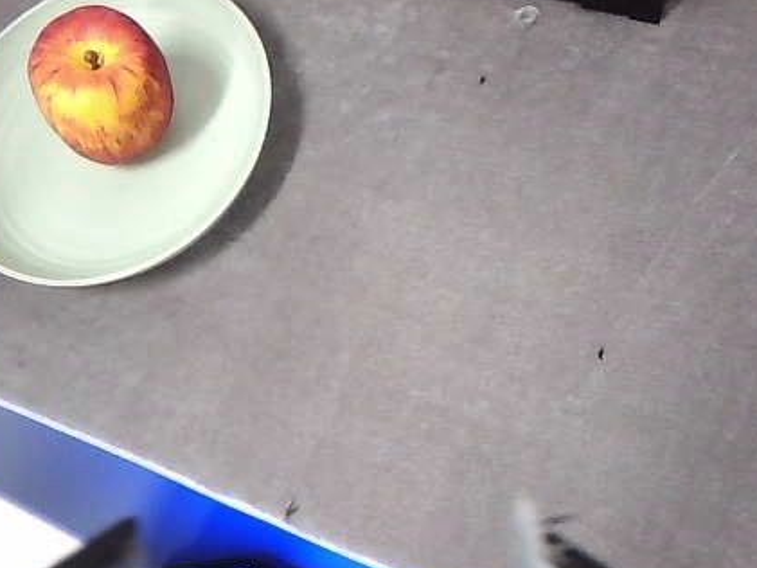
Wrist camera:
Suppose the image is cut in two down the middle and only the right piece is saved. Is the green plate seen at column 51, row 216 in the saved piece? No.
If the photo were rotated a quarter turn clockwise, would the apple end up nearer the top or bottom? Top.
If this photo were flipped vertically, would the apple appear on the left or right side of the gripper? Left.
